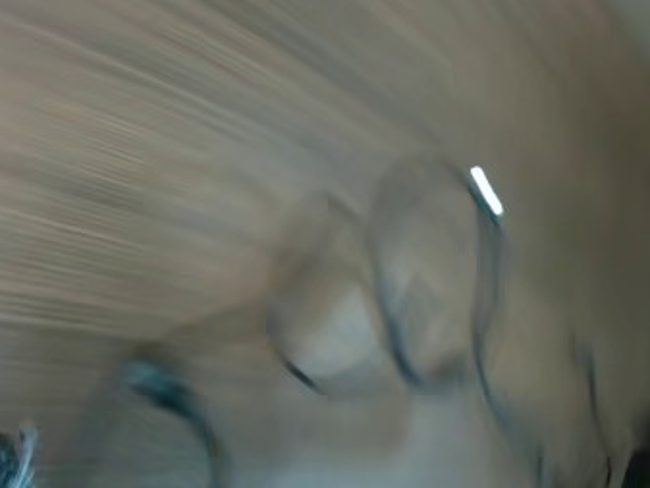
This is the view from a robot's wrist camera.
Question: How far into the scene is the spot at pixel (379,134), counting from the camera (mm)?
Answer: roughly 374 mm

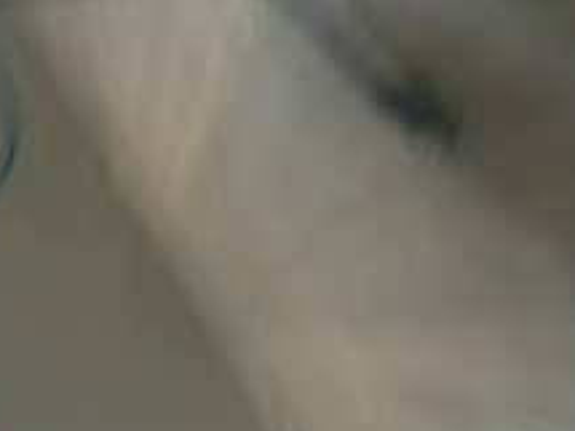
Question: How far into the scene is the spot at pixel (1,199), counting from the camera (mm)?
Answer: roughly 946 mm

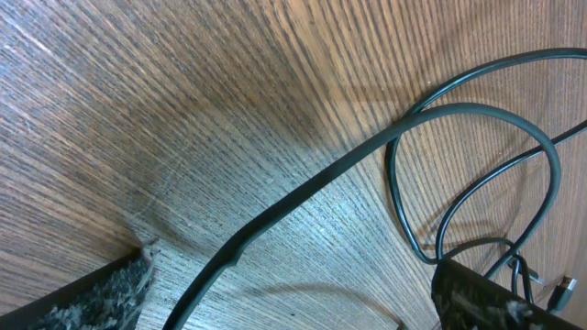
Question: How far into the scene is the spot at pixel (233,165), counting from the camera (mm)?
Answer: roughly 94 mm

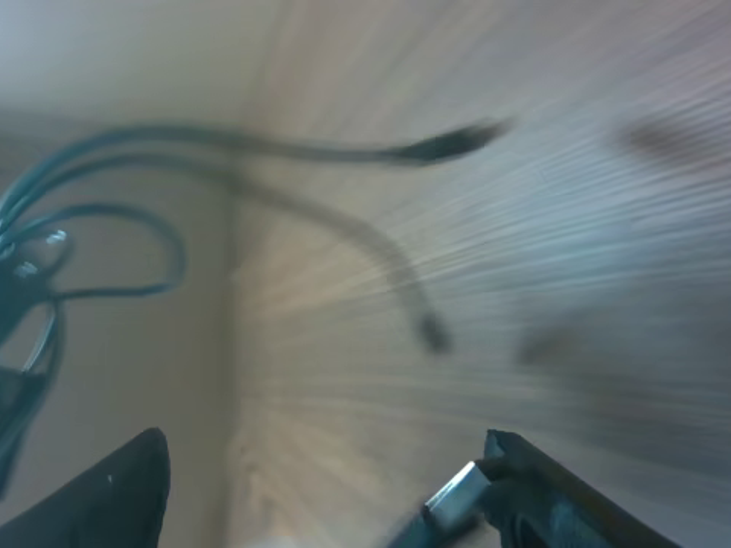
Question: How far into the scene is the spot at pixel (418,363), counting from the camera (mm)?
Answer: roughly 307 mm

